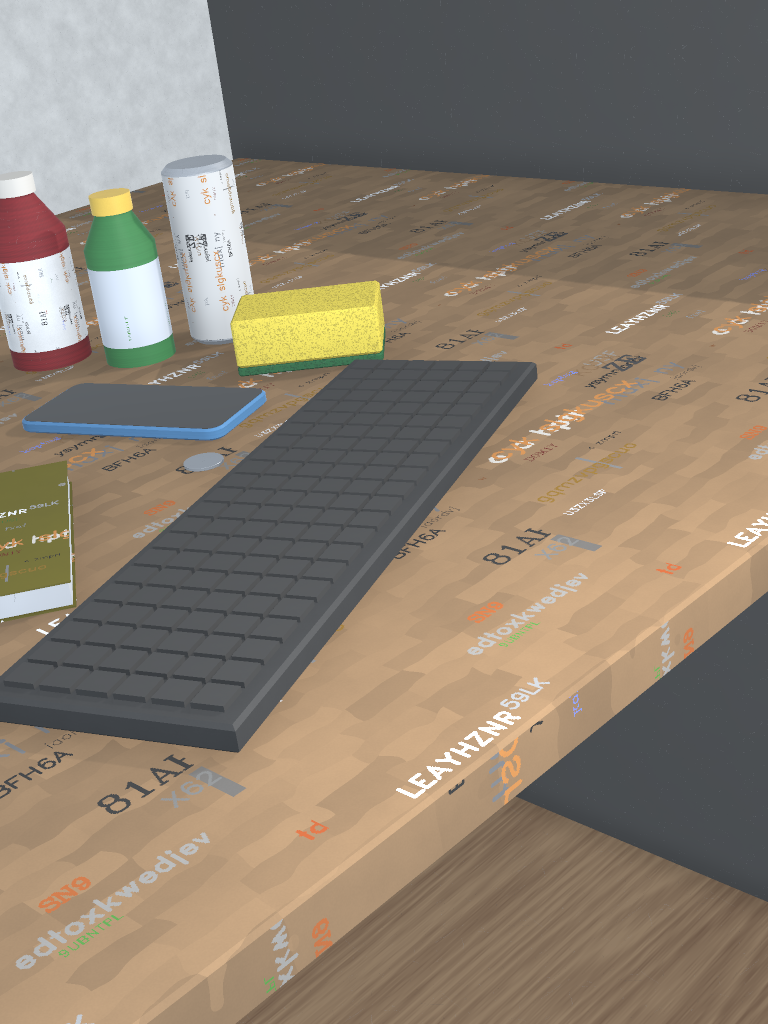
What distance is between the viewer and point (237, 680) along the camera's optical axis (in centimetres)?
63.0

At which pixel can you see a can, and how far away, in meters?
(208, 243), 1.086 meters

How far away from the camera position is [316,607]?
2.256 ft

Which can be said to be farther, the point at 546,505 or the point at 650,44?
the point at 650,44

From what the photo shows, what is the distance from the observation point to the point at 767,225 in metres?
1.238

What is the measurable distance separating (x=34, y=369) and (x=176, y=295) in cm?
18.8

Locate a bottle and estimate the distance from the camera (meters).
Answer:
(126, 284), 1.070 meters

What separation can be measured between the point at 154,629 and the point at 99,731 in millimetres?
65

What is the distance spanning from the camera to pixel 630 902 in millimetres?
1702

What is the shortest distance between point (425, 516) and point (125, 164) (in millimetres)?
3319

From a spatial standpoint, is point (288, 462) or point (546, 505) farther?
point (288, 462)

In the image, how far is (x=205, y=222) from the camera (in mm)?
1080

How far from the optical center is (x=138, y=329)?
1085mm

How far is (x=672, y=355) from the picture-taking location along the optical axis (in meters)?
0.979

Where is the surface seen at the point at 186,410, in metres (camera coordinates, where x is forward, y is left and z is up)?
(0.973, 0.130, 0.067)

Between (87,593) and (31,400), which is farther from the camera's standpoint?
(31,400)

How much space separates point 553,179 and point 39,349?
61.2 cm

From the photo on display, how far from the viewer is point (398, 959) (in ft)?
5.456

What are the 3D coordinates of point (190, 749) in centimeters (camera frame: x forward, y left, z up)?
(61.7, 8.1, -9.9)
